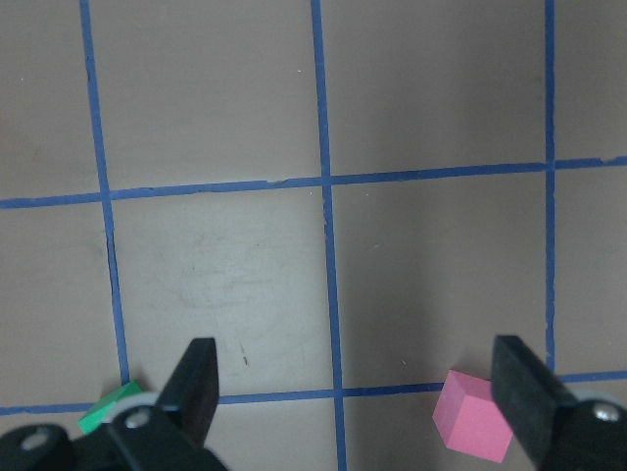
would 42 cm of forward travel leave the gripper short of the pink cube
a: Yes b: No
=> b: No
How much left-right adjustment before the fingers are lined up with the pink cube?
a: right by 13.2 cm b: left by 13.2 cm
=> a: right by 13.2 cm
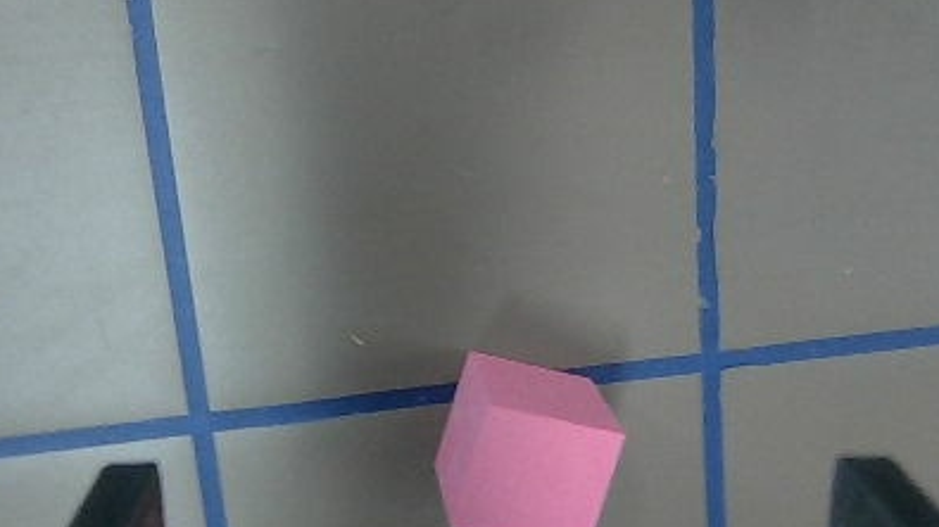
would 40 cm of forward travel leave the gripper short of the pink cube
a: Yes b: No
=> b: No
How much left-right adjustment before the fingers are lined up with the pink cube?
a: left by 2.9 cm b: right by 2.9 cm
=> b: right by 2.9 cm
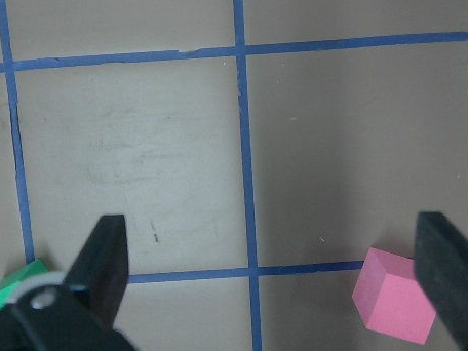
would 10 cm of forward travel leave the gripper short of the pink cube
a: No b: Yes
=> b: Yes
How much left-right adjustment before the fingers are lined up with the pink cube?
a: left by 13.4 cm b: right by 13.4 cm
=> b: right by 13.4 cm
